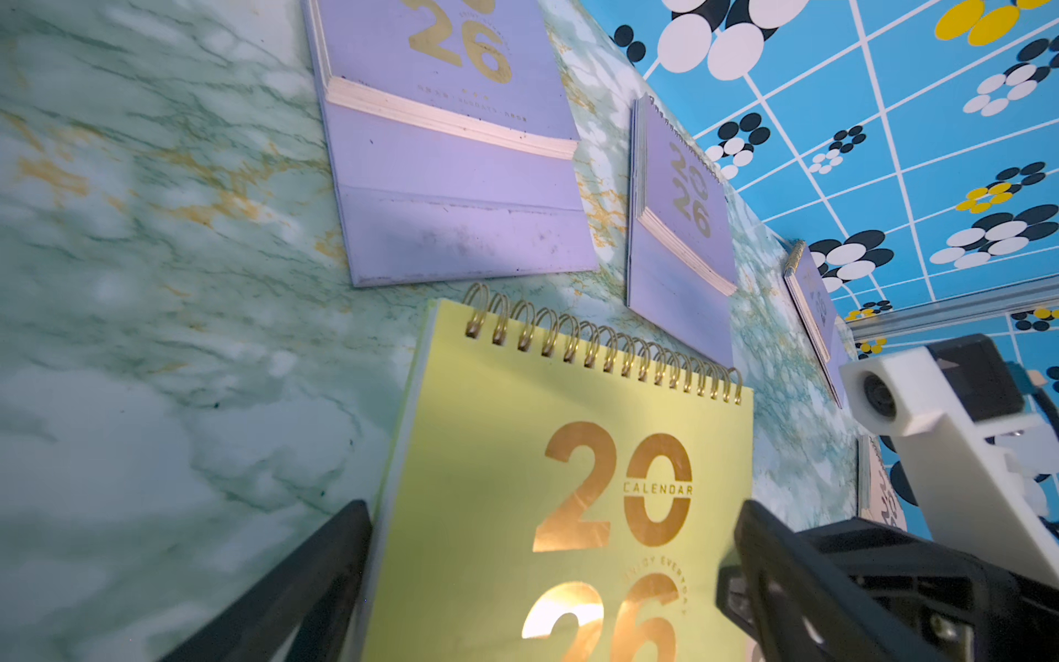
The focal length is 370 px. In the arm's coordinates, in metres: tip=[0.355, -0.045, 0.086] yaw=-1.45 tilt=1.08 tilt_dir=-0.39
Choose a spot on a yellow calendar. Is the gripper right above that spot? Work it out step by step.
Yellow calendar: pixel (568, 488)
Going straight down, the gripper lands at: (498, 515)
Error right in the picture ≈ 0.025 m
Error up in the picture ≈ 0.007 m
Picture right, in the arm's axes = (cos(yaw), sin(yaw)) = (cos(-1.45), sin(-1.45)) = (0.121, -0.993)
Picture up, in the arm's axes = (-sin(yaw), cos(yaw)) = (0.993, 0.121)
Move = error right · picture right + error up · picture up = 0.025 · (0.121, -0.993) + 0.007 · (0.993, 0.121) = (0.010, -0.024) m
New position = tip + move = (0.355, -0.045) + (0.010, -0.024) = (0.365, -0.069) m
Length of the move = √(0.010² + (-0.024)²) = 0.026 m
Lined up (within 0.02 m)? 0.026 ≥ 0.02, so no
